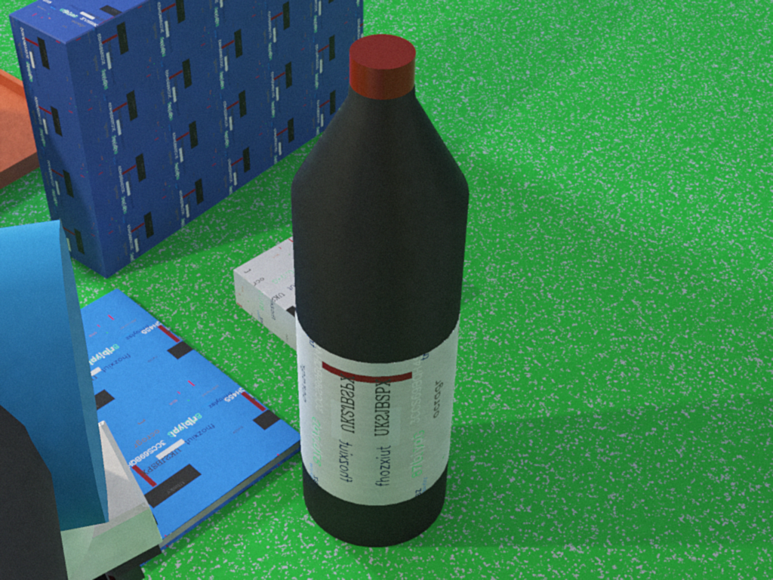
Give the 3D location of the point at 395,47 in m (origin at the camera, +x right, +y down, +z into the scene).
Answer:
(0.004, -0.110, 0.569)

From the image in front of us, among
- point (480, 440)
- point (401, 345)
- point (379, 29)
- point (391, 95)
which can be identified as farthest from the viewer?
point (379, 29)

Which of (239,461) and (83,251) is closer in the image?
(239,461)

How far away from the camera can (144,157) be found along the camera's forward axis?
888 mm

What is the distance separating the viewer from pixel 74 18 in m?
0.803

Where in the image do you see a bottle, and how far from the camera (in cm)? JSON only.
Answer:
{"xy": [377, 304], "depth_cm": 61.1}

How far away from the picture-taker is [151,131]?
88.1cm

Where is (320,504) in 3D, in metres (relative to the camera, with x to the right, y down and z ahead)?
(-0.039, 0.126, 0.737)

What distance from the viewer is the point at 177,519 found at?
0.742 m

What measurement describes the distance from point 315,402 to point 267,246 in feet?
0.933

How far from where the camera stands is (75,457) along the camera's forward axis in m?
0.342

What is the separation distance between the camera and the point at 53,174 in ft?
2.888

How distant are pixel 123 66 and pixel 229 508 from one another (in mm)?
299

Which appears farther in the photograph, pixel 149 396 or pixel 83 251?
pixel 83 251

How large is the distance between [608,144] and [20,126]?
0.492 metres

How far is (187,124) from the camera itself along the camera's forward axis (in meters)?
0.910

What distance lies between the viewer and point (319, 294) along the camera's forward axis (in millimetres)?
622

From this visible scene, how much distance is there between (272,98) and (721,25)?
0.474m
